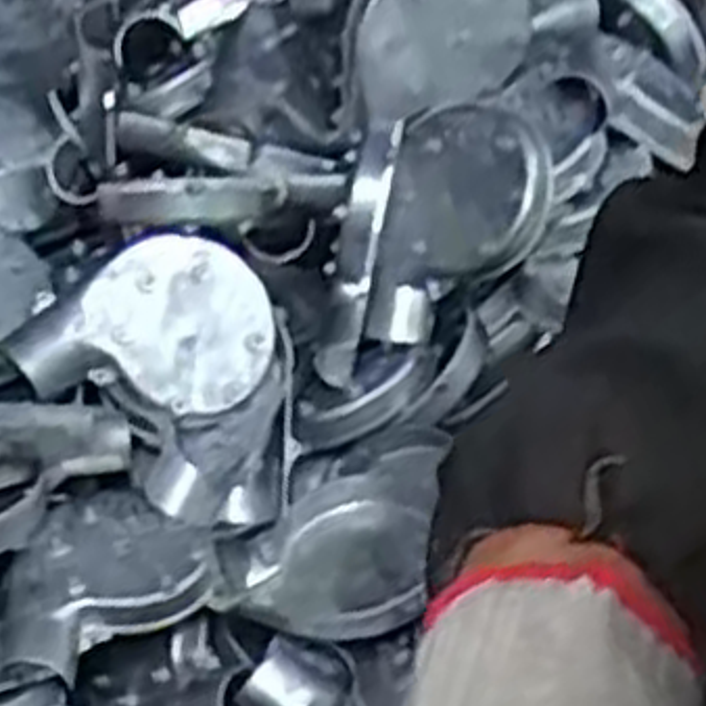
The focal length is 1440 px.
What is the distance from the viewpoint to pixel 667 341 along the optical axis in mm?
365

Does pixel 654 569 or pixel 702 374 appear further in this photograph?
pixel 702 374

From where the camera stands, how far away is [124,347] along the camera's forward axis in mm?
1077

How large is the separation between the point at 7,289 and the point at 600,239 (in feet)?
2.461

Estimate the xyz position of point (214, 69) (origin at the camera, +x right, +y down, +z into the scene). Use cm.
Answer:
(-11.5, -23.0, 121.5)

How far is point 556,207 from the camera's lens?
1.184 meters

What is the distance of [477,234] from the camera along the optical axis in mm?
1157

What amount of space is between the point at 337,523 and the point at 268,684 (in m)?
0.156

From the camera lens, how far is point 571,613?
28.6 centimetres

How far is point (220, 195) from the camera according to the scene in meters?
1.120

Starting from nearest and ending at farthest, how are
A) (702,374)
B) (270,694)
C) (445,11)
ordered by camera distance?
(702,374) → (270,694) → (445,11)

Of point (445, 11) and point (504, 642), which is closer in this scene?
point (504, 642)

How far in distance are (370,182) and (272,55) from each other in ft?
0.621

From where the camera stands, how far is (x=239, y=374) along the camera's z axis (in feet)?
3.683

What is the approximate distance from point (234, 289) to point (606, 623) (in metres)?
0.853

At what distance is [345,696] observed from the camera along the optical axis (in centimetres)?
105.3

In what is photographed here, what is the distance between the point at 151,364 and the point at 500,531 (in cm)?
78.6

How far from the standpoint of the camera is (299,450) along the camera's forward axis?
115.1 cm

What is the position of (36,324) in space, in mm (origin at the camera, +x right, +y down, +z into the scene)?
(-234, -22, 1060)

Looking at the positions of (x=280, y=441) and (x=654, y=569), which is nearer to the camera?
(x=654, y=569)

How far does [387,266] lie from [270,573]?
0.263 metres

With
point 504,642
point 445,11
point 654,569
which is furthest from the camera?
point 445,11

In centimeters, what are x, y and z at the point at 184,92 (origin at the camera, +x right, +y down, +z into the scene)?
(-14.2, -21.6, 123.4)
